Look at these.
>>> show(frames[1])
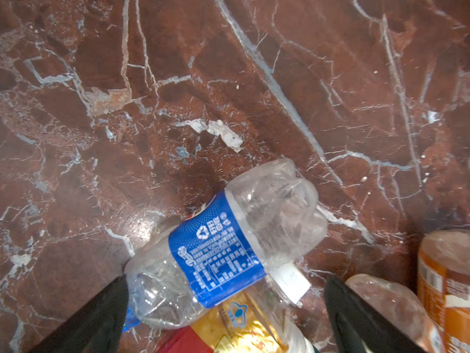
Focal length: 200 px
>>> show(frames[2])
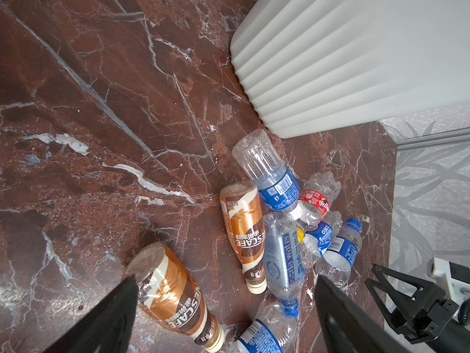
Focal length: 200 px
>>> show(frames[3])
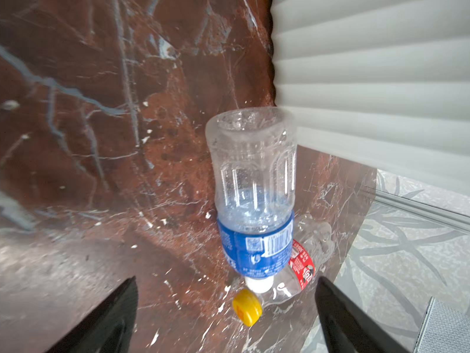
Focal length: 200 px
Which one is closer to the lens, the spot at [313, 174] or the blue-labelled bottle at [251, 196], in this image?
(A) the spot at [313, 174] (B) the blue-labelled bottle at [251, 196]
(B)
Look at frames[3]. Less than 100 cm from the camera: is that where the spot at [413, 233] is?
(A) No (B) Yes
(B)
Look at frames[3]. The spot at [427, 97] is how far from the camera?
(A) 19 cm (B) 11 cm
(B)
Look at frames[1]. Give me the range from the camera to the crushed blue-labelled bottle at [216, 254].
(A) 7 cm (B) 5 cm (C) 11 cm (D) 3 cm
(C)
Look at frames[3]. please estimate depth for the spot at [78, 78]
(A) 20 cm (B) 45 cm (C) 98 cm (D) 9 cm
(D)
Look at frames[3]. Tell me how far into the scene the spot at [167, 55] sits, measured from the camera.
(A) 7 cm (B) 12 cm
(B)
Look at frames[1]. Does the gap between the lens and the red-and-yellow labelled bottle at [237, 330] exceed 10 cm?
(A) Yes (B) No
(A)
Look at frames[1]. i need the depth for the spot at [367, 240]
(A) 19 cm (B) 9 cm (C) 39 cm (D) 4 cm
(A)
